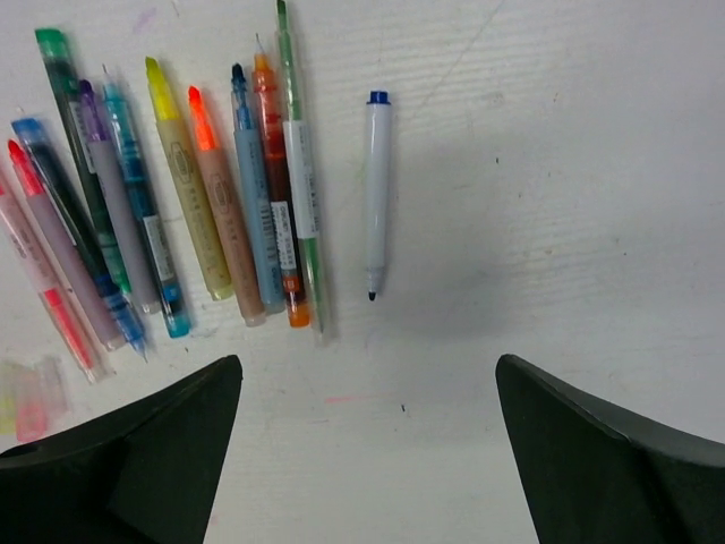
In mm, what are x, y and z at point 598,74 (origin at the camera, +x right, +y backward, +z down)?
(85, -166, -77)

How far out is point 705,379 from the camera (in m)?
0.196

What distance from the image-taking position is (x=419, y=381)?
8.42 inches

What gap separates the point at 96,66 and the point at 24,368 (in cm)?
16.6

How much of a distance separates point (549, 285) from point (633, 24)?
0.334ft

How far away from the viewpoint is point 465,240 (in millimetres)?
191

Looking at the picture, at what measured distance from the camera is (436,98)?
175 mm

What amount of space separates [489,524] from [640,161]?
19.1 centimetres

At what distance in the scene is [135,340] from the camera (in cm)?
21.9

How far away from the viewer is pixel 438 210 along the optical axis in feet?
0.617

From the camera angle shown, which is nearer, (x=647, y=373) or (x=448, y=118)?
(x=448, y=118)

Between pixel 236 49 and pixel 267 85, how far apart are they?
22 millimetres

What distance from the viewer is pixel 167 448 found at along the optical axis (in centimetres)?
9.5

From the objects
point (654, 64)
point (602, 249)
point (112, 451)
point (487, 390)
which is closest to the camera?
point (112, 451)

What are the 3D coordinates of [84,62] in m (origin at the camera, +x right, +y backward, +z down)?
(-0.122, -0.187, -0.092)

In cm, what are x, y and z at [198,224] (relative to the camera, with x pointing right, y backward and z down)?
(-7.5, -19.3, -2.4)

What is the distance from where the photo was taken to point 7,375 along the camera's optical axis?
24.3 cm

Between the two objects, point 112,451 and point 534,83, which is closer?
point 112,451

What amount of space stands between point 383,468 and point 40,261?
200mm

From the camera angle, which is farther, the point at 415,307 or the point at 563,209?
the point at 415,307

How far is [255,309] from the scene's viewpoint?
20.6 cm

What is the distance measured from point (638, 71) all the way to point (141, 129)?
20.2cm

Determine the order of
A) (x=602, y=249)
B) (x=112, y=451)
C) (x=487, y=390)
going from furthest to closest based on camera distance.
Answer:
1. (x=487, y=390)
2. (x=602, y=249)
3. (x=112, y=451)
